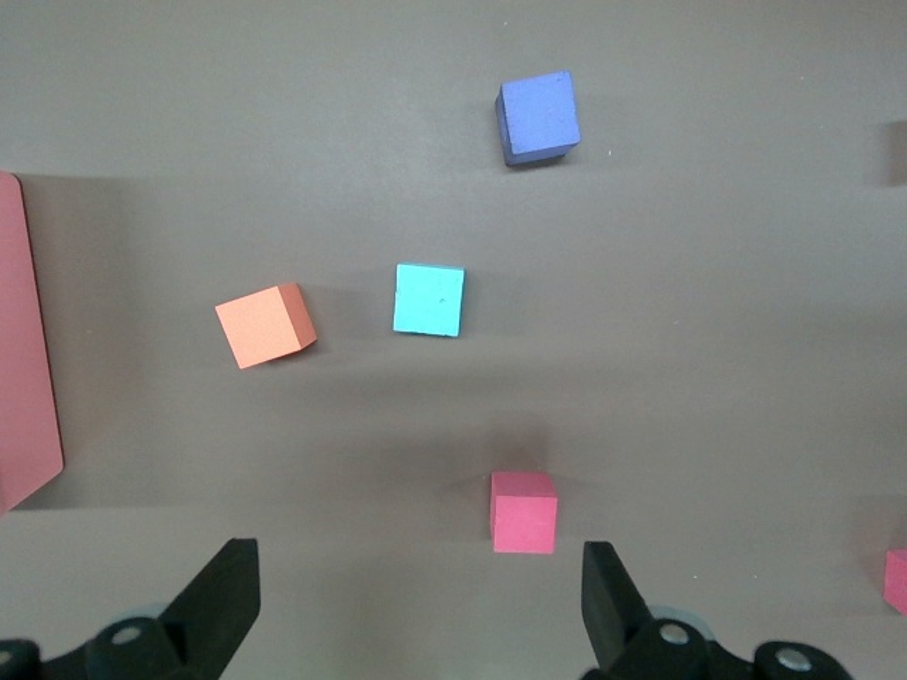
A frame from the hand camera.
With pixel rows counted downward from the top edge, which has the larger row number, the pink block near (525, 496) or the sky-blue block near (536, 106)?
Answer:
the pink block
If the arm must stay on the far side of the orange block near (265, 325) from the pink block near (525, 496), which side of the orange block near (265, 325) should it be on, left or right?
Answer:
left
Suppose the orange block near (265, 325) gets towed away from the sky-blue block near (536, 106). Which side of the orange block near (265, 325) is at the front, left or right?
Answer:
left
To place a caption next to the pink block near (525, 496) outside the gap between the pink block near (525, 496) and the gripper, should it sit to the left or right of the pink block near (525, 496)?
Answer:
right
